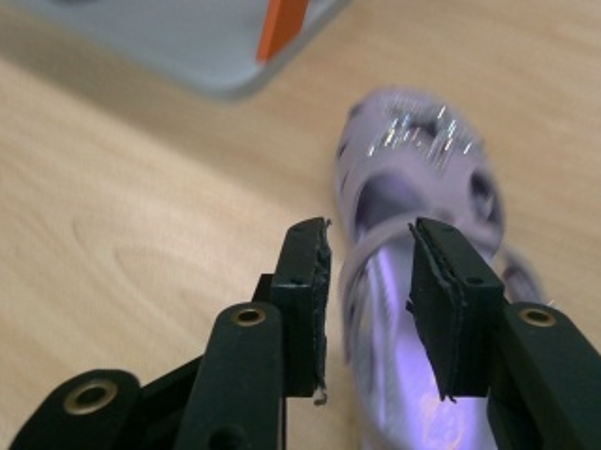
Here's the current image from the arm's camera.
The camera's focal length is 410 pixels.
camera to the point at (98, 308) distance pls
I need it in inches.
Roughly 7.1 in.
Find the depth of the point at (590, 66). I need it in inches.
Roughly 9.6 in.
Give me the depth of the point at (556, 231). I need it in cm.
Roughly 18.8 cm.
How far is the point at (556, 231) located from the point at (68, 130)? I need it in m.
Roughly 0.260 m.
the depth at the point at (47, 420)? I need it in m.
Roughly 0.054 m.
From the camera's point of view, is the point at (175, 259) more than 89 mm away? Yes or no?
Yes.
